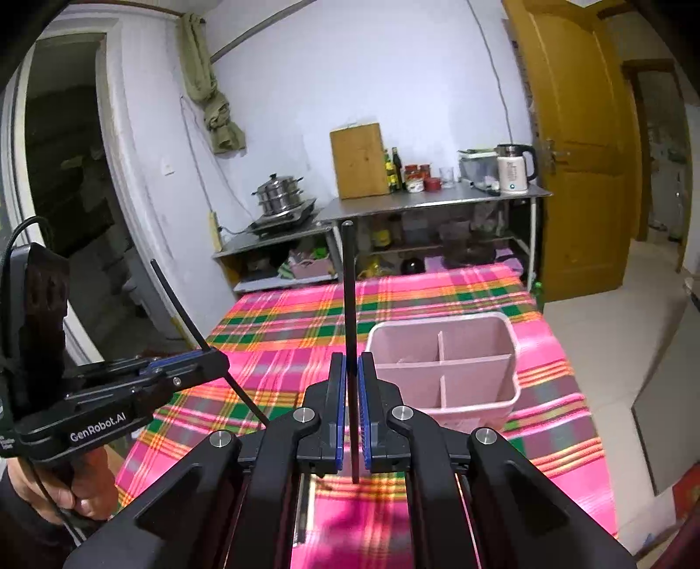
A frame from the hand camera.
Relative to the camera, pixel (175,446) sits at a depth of 1.1 ft.
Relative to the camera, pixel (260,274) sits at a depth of 5.2 ft.
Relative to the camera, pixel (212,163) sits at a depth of 4.6 ft.
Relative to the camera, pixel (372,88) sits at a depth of 4.1 ft.
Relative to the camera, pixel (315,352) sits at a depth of 1.6 ft.
